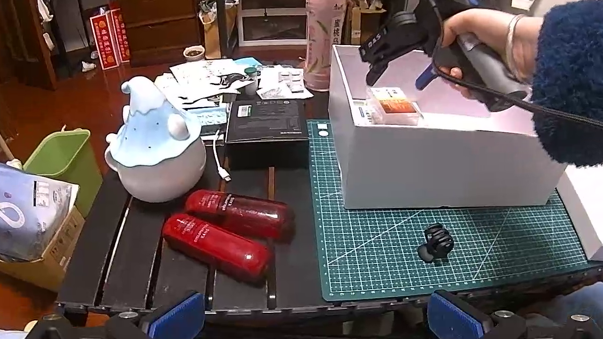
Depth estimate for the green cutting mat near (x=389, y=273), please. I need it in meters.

0.341 m

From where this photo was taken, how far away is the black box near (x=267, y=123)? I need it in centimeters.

43.0 cm

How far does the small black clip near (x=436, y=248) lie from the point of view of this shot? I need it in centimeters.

33.7 cm

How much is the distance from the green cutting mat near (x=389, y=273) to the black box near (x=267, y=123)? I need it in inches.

9.3 in

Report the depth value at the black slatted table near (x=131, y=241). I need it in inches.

13.9 in

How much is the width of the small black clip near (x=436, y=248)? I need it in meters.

0.041 m

